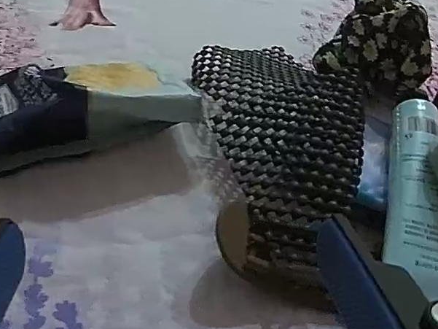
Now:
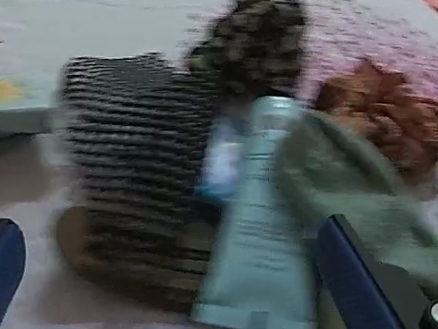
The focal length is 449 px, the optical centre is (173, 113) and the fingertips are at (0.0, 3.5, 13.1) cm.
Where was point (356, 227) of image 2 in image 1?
out of view
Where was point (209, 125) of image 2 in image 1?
[358, 124]
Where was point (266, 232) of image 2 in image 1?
[426, 232]
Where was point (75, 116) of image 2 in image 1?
[216, 106]
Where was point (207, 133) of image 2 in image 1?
[358, 132]
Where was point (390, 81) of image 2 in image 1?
out of view
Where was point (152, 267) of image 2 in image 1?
[311, 266]
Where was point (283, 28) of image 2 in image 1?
[422, 31]
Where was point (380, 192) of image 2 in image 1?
out of view
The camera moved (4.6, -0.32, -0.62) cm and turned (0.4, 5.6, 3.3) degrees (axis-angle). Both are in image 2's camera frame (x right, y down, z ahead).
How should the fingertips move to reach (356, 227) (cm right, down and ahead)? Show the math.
In image 1: out of view, so can't triangulate
Depth ~ 14.0 cm
Right of the camera ~ 6.2 cm
Down from the camera ~ 3.9 cm
From the fingertips = (right, down, depth) - fingertips = (6.2, 3.9, 14.0) - (0.0, 3.5, 13.1) = (6.2, 0.4, 0.9) cm
Would the fingertips close on that exact spot? no
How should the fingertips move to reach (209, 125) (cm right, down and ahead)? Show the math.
In image 1: (358, 124)
Lens distortion: too large to triangulate
Depth ~ 19.6 cm
Right of the camera = (x - centre x) * depth / focal length = (209 - 173) * 19.6 / 449 = 1.6 cm
Down from the camera = (y - centre y) * depth / focal length = (125 - 113) * 19.6 / 449 = 0.5 cm
From the fingertips = (right, down, depth) - fingertips = (1.6, 0.5, 19.6) - (0.0, 3.5, 13.1) = (1.6, -3.0, 6.5) cm
Would the fingertips close on that exact spot? no
